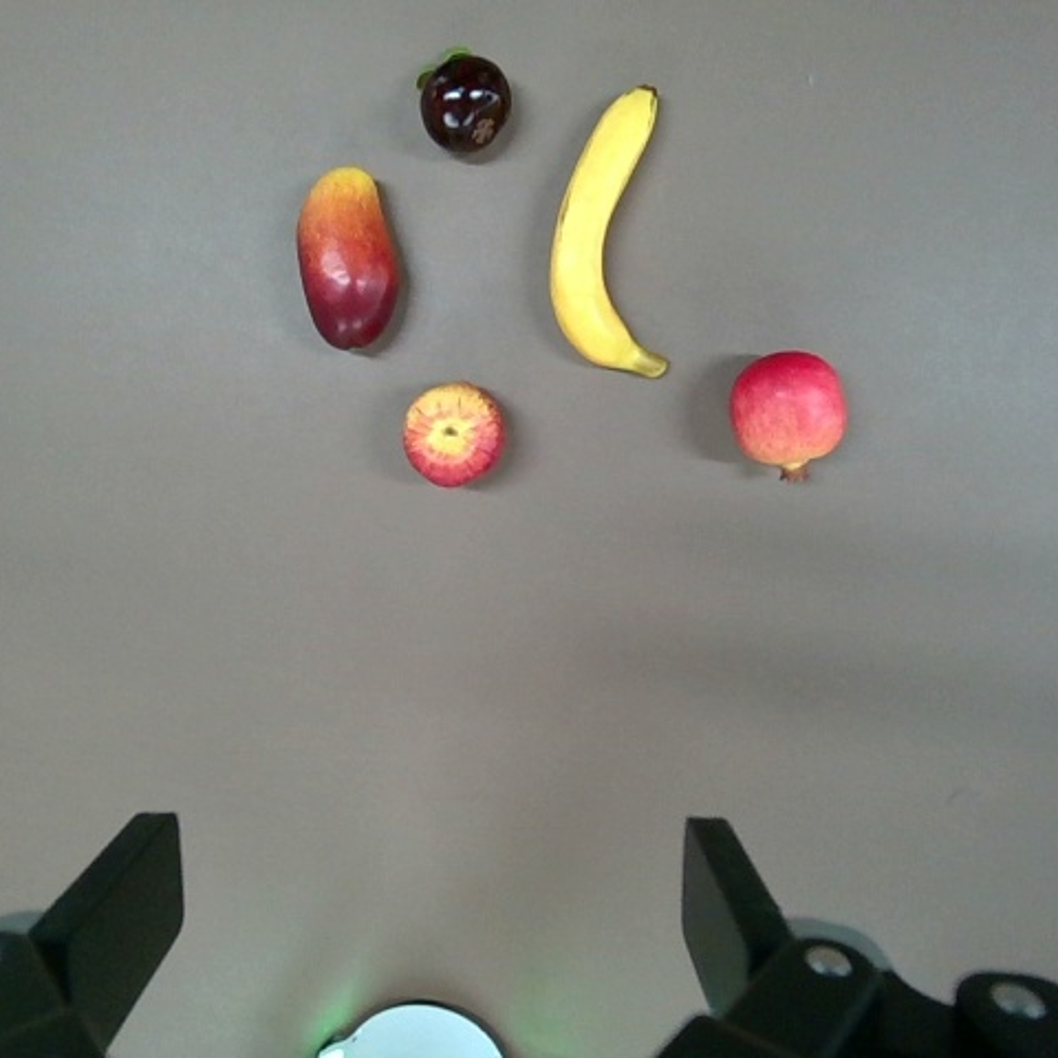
Seen by the camera, which item is not farther right, the red fruit @ <790, 402> or the banana? the banana
To list the banana ahead of the red fruit @ <790, 402> when naming things across the image from one edge to the other, which edge, left or right, do you begin at? left
